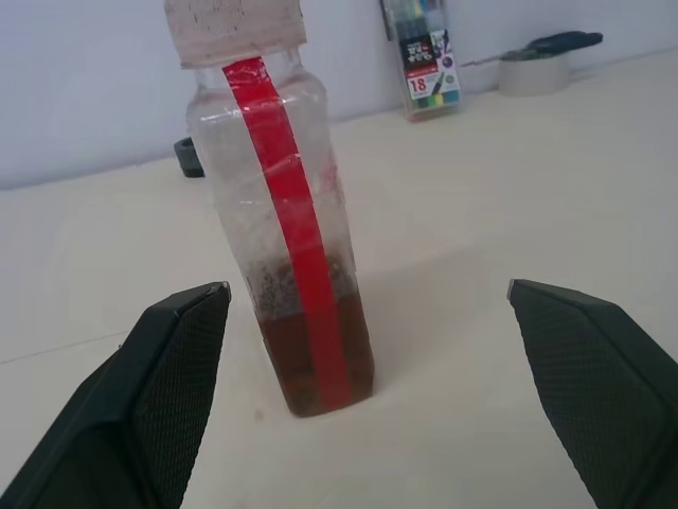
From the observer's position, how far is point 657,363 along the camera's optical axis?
62 mm

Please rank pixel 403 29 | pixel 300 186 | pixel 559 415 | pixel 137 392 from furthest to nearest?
pixel 403 29
pixel 300 186
pixel 559 415
pixel 137 392

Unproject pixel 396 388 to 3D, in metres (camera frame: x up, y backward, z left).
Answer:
(-0.064, -0.202, -0.027)

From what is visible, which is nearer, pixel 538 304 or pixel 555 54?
pixel 538 304

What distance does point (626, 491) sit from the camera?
0.211 ft

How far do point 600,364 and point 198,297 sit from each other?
75 mm

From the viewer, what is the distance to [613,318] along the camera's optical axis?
0.072 meters

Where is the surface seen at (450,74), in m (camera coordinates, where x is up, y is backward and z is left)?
(0.246, -0.563, -0.149)

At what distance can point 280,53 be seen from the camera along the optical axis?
127 mm

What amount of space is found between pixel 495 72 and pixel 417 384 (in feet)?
1.967

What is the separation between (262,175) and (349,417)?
119 mm

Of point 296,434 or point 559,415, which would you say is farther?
point 296,434

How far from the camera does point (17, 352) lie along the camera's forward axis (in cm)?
28.1

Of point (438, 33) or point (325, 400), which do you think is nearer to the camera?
point (325, 400)

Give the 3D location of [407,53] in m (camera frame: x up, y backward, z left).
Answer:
(0.273, -0.559, -0.090)

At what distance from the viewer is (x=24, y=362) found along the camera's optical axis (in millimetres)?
270

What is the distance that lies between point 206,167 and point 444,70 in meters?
0.510

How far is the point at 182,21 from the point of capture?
0.116 meters

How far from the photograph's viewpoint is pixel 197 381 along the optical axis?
80 millimetres

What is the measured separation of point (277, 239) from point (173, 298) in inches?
2.75

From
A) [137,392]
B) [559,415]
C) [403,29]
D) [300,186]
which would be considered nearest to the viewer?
[137,392]

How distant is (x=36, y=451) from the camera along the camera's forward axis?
5.6 cm

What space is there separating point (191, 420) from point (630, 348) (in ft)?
0.247
